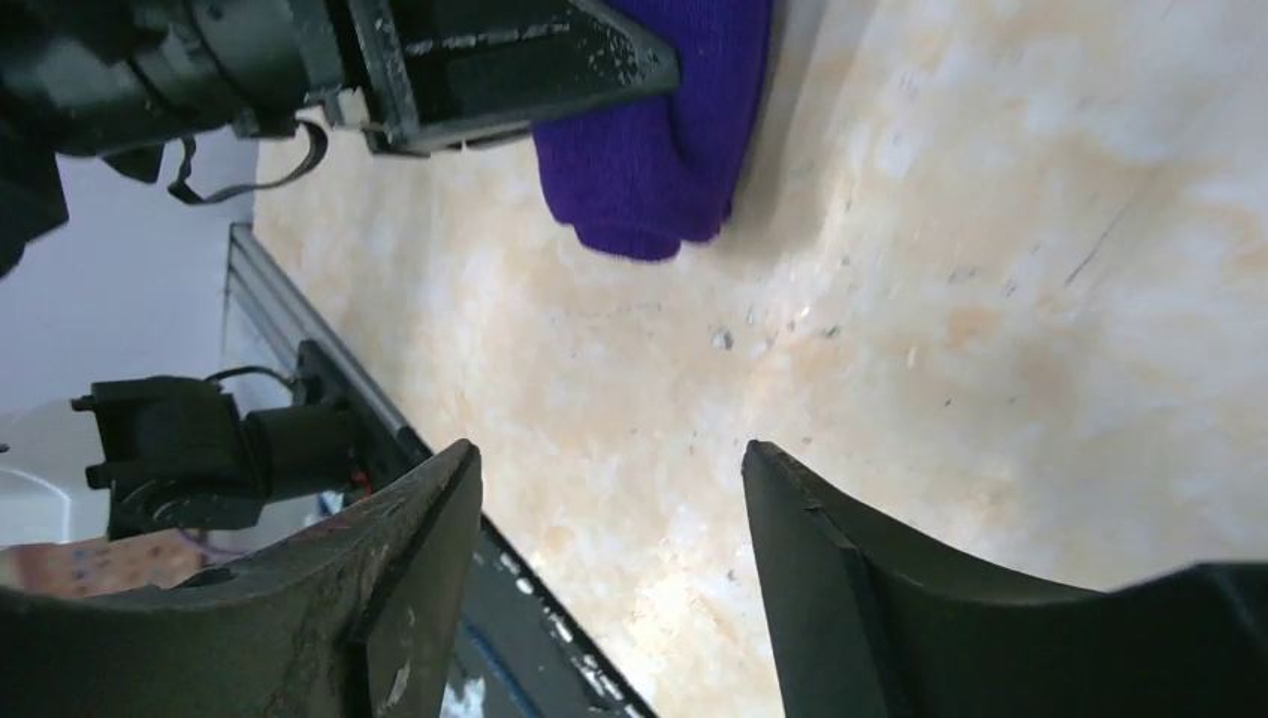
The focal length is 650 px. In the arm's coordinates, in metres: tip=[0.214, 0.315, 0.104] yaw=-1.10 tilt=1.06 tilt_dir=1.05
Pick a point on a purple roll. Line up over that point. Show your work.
Purple roll: pixel (658, 150)
Spot straight below the gripper: (816, 414)
Error right in the picture ≈ -0.028 m
Error up in the picture ≈ 0.082 m
Picture right, in the arm's axes = (cos(yaw), sin(yaw)) = (cos(-1.10), sin(-1.10)) = (0.454, -0.891)
Picture up, in the arm's axes = (-sin(yaw), cos(yaw)) = (0.891, 0.454)
Move = error right × picture right + error up × picture up = -0.028 × (0.454, -0.891) + 0.082 × (0.891, 0.454) = (0.060, 0.062) m
Target = tip + move = (0.214, 0.315) + (0.060, 0.062) = (0.274, 0.377) m
Length of the move = √(0.060² + 0.062²) = 0.086 m
Lined up before moving (within 0.02 m)? 0.086 ≥ 0.02, so no
